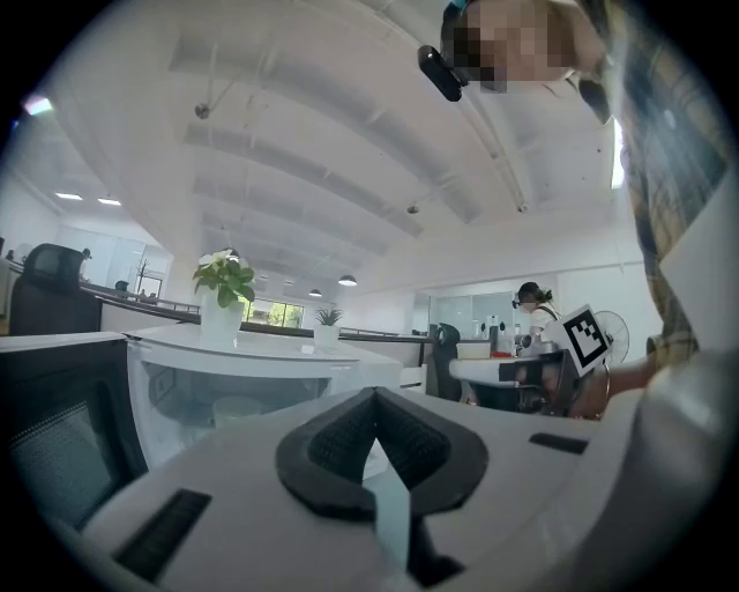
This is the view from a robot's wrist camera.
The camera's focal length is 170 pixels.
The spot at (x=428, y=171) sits 2.5 m from the camera.
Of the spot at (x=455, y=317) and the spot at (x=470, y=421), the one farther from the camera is the spot at (x=455, y=317).
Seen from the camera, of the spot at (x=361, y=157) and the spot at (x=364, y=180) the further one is the spot at (x=364, y=180).
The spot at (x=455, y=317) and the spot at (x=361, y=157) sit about 4.7 m from each other.
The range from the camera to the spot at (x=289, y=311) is 5.5 m.
